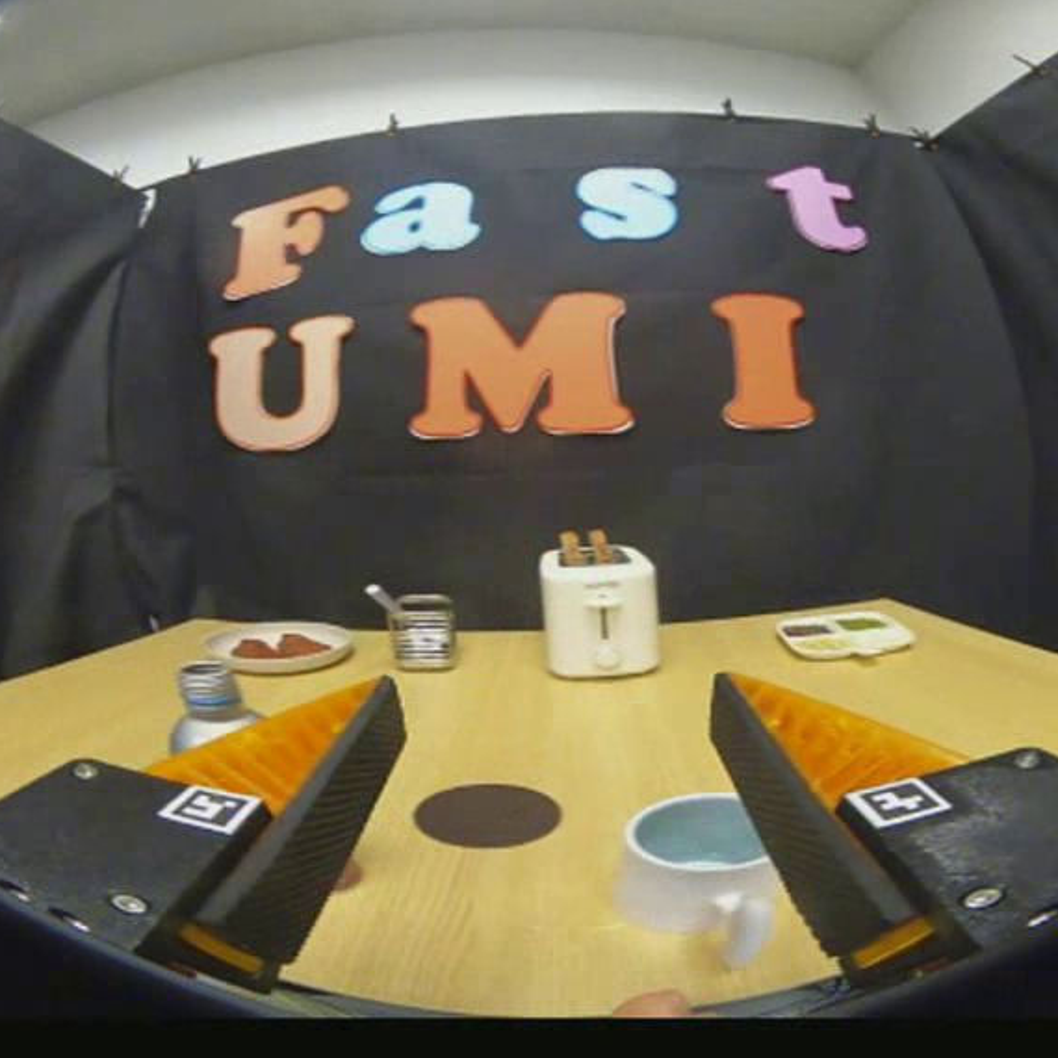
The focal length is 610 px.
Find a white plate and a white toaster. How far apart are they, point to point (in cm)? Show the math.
White plate: pixel (322, 630), depth ≈ 84.6 cm
White toaster: pixel (602, 620), depth ≈ 64.7 cm
Difference across the image ≈ 40.1 cm
Depth difference = 84.6 − 64.7 = 19.9 cm
Distance = √(difference across the image² + depth difference²) = √(40.1² + 19.9²) = 44.8 cm
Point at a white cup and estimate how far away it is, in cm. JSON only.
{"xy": [700, 880], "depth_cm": 20.2}
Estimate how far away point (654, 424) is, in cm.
91.6
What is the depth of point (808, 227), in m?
0.938
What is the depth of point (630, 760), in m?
0.434
